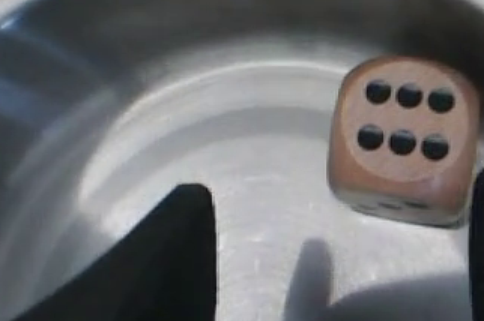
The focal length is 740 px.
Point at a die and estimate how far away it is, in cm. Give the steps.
Location: (402, 147)
Edge pixels: (331, 130), (475, 148)
Size in the image = sqrt((475 - 331)**2 + (148 - 130)**2) = 145 px
True size ~ 2.8 cm
Depth = focal length * true size / size in the image = 740 * 2.8 / 145 = 14.3 cm
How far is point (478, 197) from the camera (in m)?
0.111
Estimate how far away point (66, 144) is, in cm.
17.9
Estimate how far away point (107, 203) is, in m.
0.179
